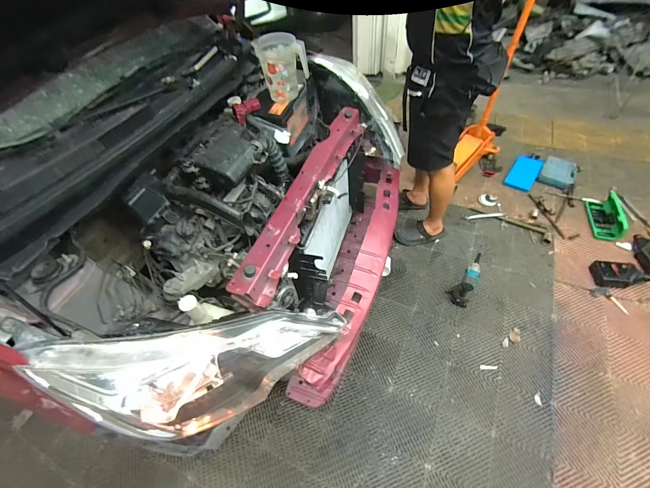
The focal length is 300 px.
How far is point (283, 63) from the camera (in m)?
1.085
